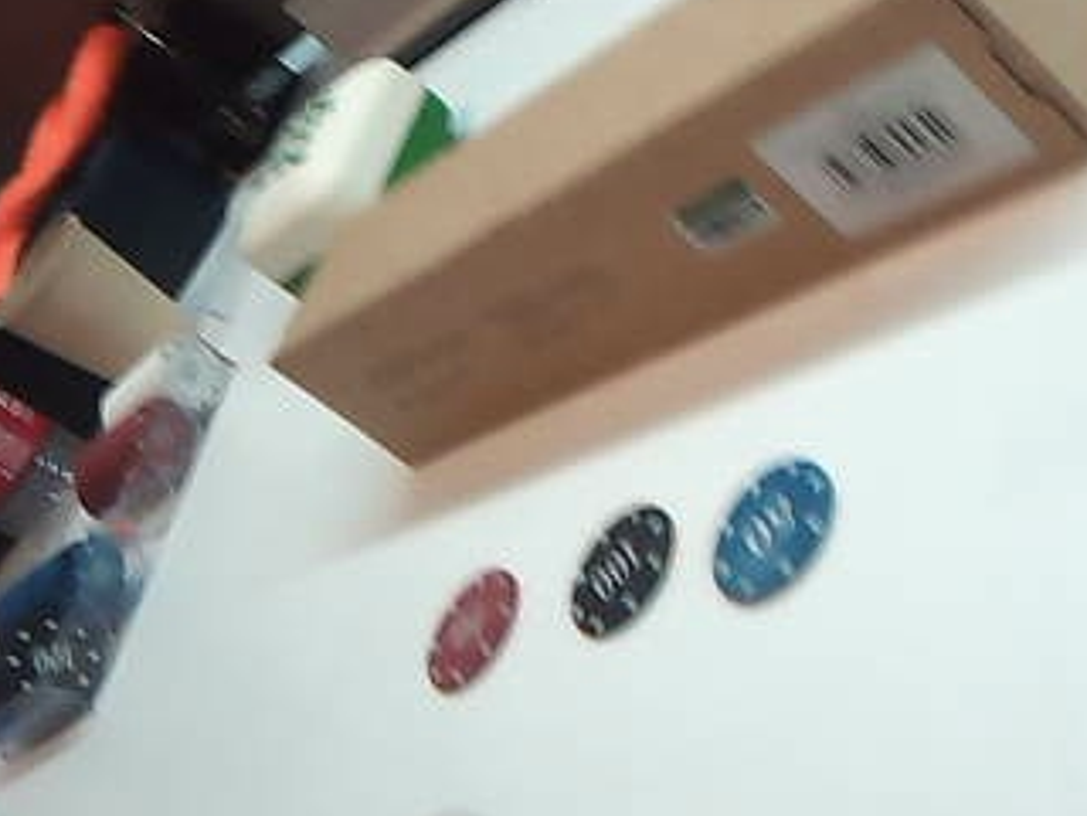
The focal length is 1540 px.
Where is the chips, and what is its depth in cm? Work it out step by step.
Position in the image: (626, 569)
Edge pixels: (590, 637), (655, 507)
Span in pixels = √((655 − 590)² + (637 − 507)²) = 145 px
Actual span ≈ 3.8 cm
Distance = focal length × actual span ÷ span in pixels = 1540 × 3.8 ÷ 145 = 40.4 cm
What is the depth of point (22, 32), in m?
1.13
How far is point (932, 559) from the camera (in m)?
0.33
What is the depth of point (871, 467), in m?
0.36
